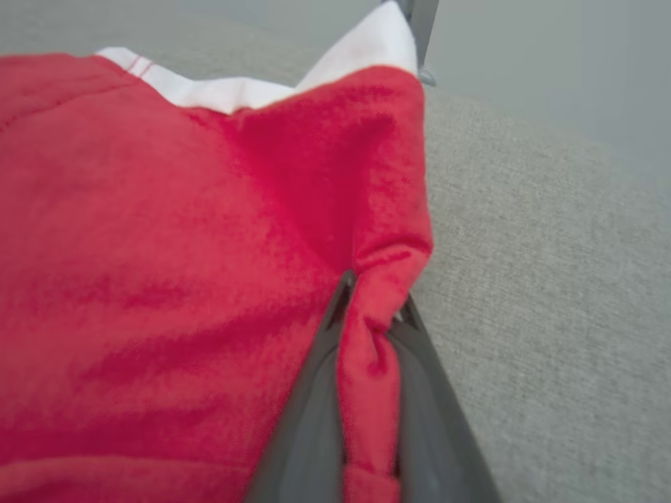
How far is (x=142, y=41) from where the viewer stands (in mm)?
248

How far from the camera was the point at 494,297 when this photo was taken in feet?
0.471

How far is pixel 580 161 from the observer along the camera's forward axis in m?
0.182

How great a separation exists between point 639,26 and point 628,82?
0.200ft

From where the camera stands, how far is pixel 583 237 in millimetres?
173

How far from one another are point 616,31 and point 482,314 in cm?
43.7

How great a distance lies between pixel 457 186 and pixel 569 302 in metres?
0.077

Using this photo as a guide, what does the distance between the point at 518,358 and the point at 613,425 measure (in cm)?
3.9

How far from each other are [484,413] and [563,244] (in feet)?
0.337

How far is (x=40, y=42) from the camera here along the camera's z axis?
0.778ft

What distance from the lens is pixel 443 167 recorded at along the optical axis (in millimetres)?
187

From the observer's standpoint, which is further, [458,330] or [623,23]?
[623,23]

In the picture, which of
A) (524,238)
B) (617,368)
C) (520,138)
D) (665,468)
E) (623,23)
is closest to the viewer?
(665,468)

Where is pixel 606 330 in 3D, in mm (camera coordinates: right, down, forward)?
(117, 34, 140)

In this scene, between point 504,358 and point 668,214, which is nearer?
point 504,358

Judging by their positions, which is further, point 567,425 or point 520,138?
point 520,138

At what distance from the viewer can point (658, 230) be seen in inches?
7.17

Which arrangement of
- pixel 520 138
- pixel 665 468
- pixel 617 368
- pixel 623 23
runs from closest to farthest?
pixel 665 468 < pixel 617 368 < pixel 520 138 < pixel 623 23

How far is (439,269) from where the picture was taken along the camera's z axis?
14.9cm

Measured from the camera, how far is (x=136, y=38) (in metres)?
0.250

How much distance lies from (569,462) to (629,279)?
3.99 inches

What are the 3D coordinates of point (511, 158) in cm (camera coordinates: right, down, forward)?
(10.0, -5.3, 19.0)

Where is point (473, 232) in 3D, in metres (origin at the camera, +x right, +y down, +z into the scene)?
(0.068, -0.009, 0.165)
